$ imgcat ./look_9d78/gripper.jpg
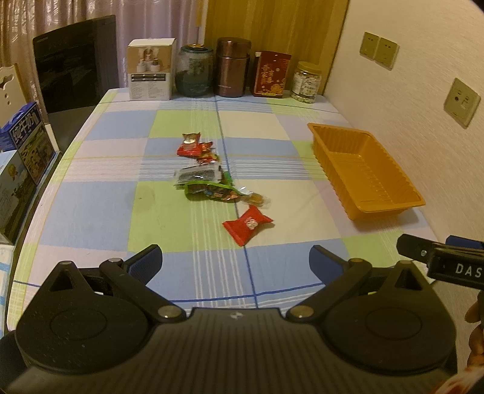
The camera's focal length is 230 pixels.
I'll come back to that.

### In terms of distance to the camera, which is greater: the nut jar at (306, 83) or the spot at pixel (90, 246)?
The nut jar at (306, 83)

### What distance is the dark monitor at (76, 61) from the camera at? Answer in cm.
Approximately 59.9 cm

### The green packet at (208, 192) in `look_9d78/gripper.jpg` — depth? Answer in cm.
Approximately 37.7 cm

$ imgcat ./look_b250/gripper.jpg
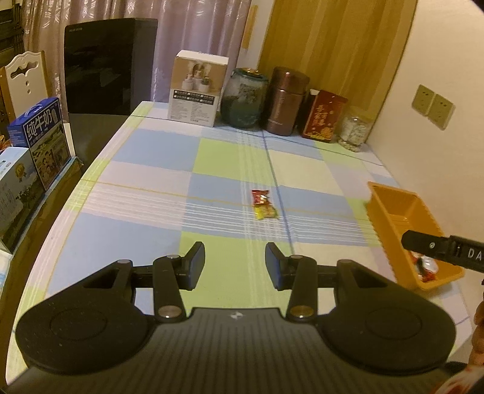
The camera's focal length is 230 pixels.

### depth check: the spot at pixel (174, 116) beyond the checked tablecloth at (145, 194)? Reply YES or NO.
YES

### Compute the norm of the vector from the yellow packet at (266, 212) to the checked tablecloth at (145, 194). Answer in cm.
Approximately 21.2 cm

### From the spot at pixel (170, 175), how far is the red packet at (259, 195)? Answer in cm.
Approximately 17.4 cm

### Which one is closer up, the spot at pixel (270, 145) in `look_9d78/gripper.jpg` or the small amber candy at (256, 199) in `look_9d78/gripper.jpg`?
The small amber candy at (256, 199) in `look_9d78/gripper.jpg`

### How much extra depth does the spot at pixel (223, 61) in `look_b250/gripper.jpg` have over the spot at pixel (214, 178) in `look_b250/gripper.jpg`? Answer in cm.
Approximately 6.7 cm

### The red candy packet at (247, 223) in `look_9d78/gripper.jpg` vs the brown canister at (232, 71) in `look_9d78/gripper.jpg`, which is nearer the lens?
The red candy packet

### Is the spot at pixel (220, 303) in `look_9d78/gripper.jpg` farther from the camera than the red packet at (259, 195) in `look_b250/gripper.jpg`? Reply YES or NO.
NO

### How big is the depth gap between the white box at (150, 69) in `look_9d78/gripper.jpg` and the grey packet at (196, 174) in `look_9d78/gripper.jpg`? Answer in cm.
Approximately 16.8 cm

